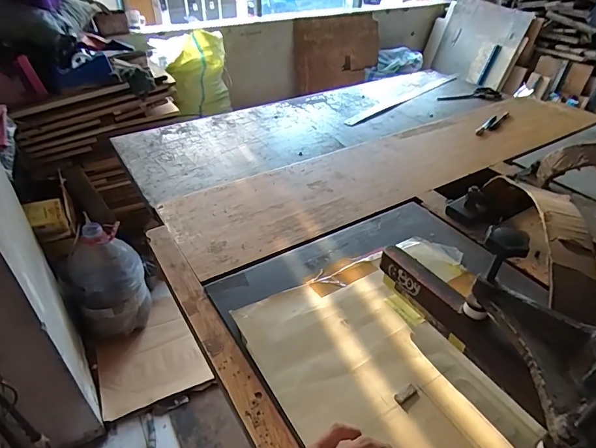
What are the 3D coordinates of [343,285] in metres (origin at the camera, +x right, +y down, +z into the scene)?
(0.062, 0.083, 0.538)

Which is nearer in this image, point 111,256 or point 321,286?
point 321,286

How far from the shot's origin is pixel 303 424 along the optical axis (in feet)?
1.277

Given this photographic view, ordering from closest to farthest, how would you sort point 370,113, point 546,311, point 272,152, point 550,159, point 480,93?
point 546,311 → point 550,159 → point 272,152 → point 370,113 → point 480,93

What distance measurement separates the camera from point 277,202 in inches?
27.48

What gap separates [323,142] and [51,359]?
82.2cm

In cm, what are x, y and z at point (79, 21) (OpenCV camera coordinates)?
(-88.3, -81.7, 160.8)

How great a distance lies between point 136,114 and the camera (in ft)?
5.122

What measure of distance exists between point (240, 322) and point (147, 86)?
1268mm

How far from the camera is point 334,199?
2.339 ft

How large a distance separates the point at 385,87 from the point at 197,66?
1.163 m

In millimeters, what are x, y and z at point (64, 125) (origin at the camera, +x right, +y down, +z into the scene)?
(-820, -347, 1394)

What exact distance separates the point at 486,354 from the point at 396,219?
0.969 ft

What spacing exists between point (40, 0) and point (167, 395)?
1.356 meters

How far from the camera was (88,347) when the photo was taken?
1.437 metres

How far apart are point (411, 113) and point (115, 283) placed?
108.1 centimetres

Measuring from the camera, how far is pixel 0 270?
31.41 inches

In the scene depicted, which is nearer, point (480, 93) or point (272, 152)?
point (272, 152)

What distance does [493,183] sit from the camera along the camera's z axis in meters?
0.644

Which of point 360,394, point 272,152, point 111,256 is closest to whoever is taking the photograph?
point 360,394

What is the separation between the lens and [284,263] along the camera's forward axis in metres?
0.571

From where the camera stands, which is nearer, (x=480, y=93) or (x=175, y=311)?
(x=480, y=93)

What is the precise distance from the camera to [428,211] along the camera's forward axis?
0.684m
